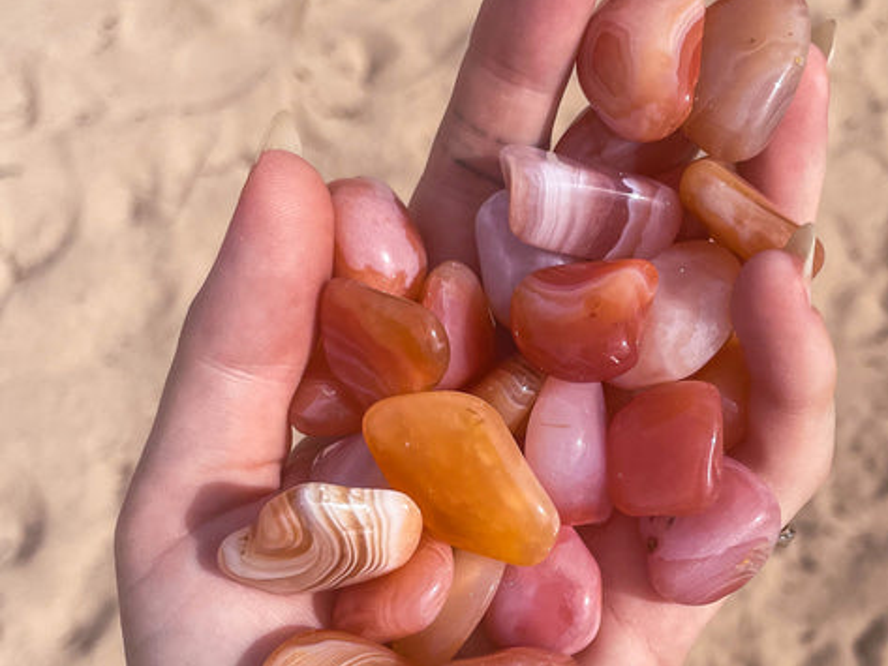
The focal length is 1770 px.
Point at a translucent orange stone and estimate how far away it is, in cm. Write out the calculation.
Location: (462, 473)
Opposite edges: (383, 400), (547, 552)
Size in pixels = sqrt((547 - 383)^2 + (552 - 400)^2) = 224 px
True size ≈ 3.4 cm
Distance from the camera = focal length * true size / size in pixels = 1770 * 3.4 / 224 = 26.9 cm
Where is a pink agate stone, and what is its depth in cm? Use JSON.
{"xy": [646, 47], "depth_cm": 28.5}
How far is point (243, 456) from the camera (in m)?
0.284
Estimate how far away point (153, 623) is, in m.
0.273
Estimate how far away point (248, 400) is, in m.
0.281
